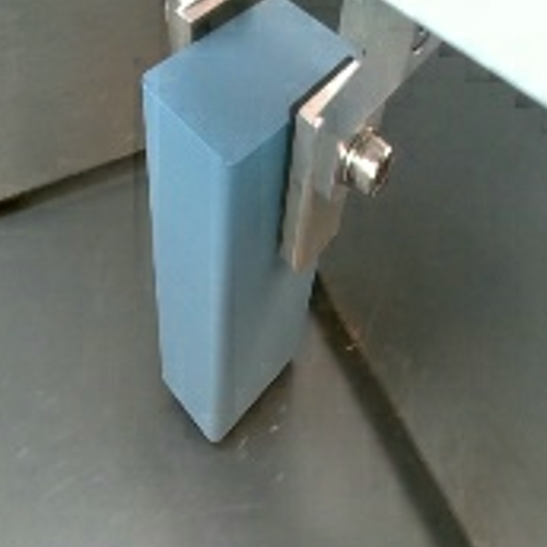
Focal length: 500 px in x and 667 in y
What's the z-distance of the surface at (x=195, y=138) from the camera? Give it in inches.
Looks like 4.6 in.
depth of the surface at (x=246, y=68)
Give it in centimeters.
Depth: 13.1 cm.
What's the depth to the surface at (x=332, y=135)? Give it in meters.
About 0.117 m.
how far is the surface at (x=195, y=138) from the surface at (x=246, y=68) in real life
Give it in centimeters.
Approximately 2.4 cm.
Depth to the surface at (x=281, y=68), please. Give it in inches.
About 5.2 in from the camera.
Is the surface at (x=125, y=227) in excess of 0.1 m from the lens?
Yes
